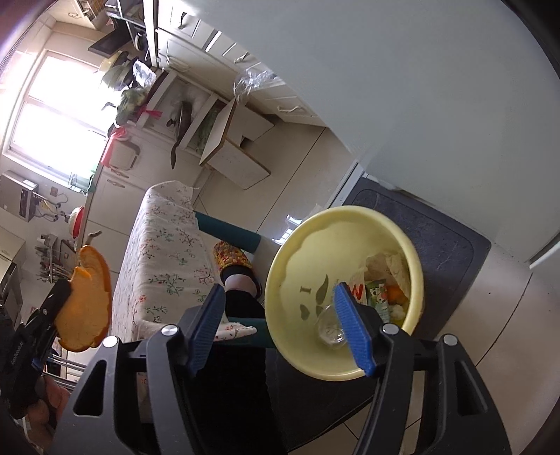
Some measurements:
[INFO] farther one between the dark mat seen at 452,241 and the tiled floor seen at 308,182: tiled floor
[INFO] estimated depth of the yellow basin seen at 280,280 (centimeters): 32.8
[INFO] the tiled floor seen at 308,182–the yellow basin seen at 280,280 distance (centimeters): 46.1
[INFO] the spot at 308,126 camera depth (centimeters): 80.3
